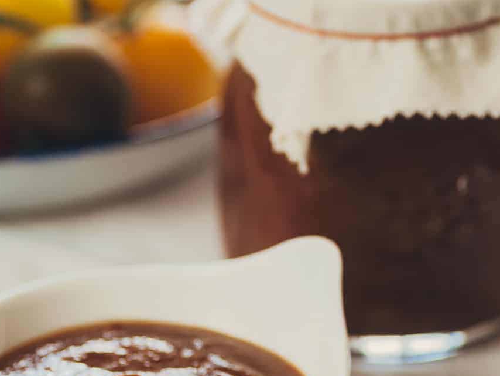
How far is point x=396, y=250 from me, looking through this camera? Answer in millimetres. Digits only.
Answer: 557
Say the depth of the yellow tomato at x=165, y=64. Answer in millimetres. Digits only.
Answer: 668
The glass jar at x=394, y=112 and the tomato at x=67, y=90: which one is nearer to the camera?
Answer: glass jar
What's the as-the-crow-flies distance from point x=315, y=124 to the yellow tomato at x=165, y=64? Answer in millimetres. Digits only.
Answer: 143
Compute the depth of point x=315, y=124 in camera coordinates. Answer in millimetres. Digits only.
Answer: 534
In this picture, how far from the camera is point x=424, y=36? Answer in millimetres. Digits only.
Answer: 536
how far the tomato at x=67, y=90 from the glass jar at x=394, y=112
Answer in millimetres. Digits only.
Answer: 142
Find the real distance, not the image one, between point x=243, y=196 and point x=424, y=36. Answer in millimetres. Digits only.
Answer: 77
